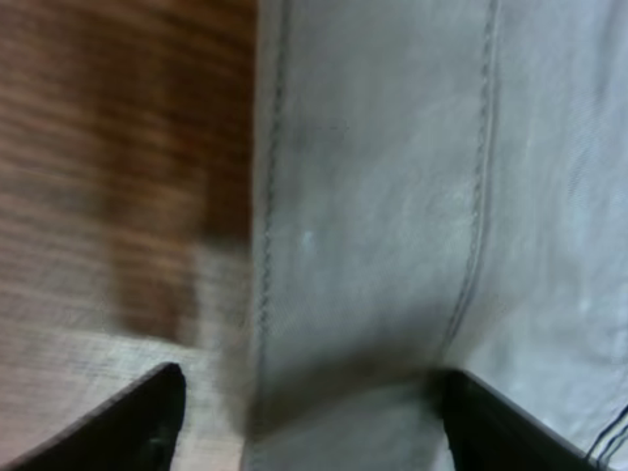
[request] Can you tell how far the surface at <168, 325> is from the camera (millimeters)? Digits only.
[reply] 105
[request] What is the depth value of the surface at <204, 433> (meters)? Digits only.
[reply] 0.118
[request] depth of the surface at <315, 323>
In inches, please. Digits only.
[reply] 4.3
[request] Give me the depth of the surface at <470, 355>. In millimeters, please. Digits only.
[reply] 123
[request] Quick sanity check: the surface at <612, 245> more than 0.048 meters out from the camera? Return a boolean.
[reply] true
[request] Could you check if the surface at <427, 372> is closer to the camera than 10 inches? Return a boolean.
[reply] true
